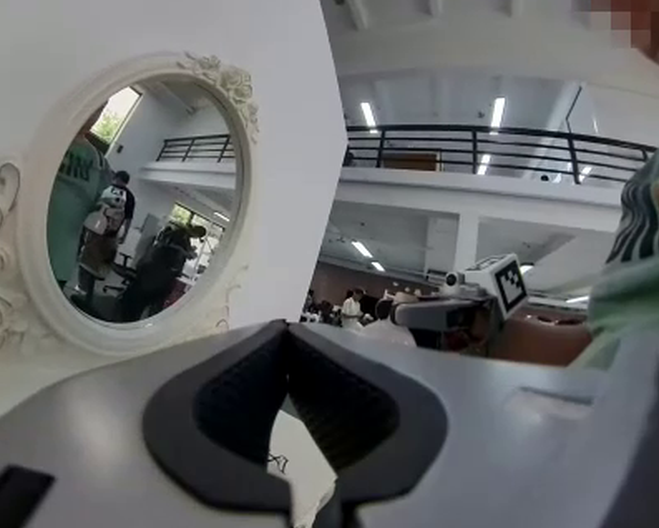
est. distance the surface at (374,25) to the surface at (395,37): 498 mm
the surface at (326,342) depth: 102 mm
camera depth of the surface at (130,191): 377 mm
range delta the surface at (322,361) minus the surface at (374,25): -3366 mm
